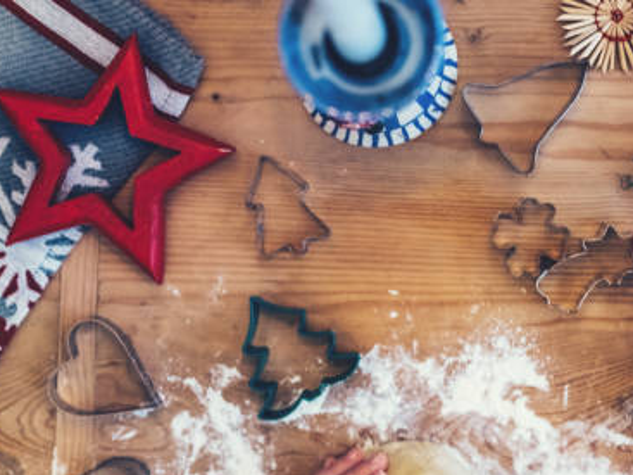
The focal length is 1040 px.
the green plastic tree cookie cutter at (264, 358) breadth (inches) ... 2
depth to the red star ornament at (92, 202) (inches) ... 21
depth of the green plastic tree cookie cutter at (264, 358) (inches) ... 22
